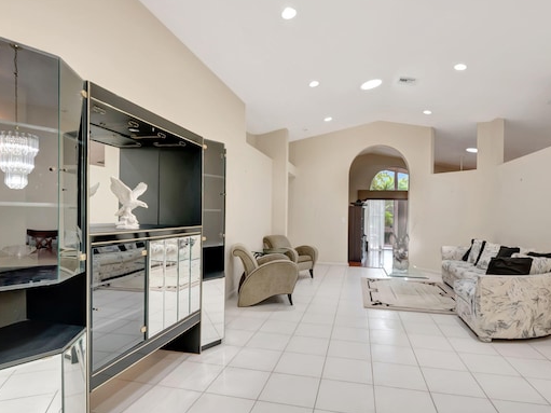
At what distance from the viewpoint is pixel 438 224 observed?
7.33m

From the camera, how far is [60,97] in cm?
161

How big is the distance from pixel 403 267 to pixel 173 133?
16.8 ft

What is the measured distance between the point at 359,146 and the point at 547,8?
5234mm

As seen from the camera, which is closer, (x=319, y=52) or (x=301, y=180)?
(x=319, y=52)

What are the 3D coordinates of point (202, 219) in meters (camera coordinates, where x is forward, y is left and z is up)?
(3.08, 0.70, -0.13)

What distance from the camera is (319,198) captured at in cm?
858

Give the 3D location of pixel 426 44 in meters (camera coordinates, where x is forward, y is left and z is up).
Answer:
(3.95, -1.90, 2.02)

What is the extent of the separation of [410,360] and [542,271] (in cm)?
217

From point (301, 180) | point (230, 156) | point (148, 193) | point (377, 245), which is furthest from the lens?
point (377, 245)

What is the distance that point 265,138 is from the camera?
7.43 metres

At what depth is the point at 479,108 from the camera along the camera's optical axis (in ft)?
19.1

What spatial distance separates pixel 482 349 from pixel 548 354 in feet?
2.03

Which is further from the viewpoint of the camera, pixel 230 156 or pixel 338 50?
pixel 230 156

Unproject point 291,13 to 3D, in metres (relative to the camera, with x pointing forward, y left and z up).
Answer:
(3.22, -0.17, 1.93)

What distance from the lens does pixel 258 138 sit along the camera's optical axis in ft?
24.5

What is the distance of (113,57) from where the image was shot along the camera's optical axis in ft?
8.47

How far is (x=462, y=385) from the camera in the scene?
2478mm

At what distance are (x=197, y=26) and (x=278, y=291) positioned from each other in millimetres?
3480

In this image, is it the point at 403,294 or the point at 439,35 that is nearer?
the point at 439,35

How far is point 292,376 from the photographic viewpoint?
2.63 metres

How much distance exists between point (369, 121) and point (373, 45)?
12.8 ft

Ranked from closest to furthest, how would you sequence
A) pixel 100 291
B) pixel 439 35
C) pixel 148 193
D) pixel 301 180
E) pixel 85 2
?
pixel 100 291, pixel 85 2, pixel 148 193, pixel 439 35, pixel 301 180
